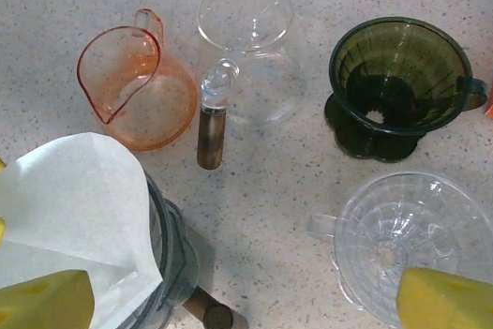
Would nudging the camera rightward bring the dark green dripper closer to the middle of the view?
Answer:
Yes
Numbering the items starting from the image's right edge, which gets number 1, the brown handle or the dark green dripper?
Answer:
The dark green dripper
